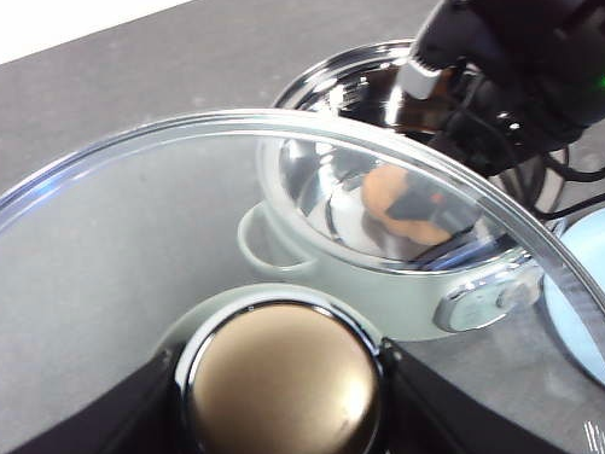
From the camera's point of view, is the spot at pixel (354, 325) or the spot at pixel (73, 338) farther away?
The spot at pixel (73, 338)

From the camera's point of view, is the spot at pixel (199, 399) or the spot at pixel (336, 76) farther away?
The spot at pixel (336, 76)

From the camera's point of view, is the spot at pixel (64, 244) or the spot at pixel (360, 319) farther away?
The spot at pixel (64, 244)

Give me the range from the camera to the spot at pixel (79, 403).
Around 478mm

